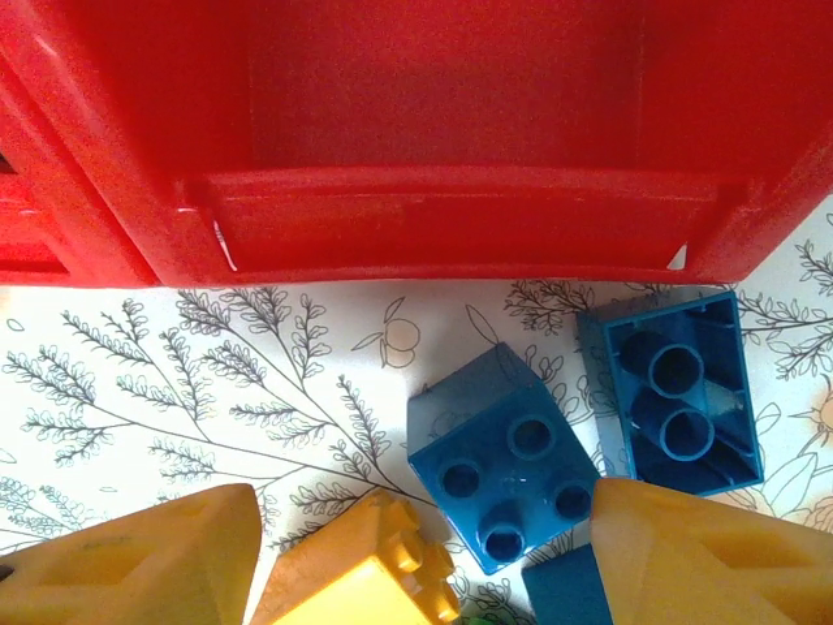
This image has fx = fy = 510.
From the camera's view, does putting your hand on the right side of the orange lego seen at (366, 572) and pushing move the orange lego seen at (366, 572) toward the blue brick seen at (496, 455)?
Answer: no
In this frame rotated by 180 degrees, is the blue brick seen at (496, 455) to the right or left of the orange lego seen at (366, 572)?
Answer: left
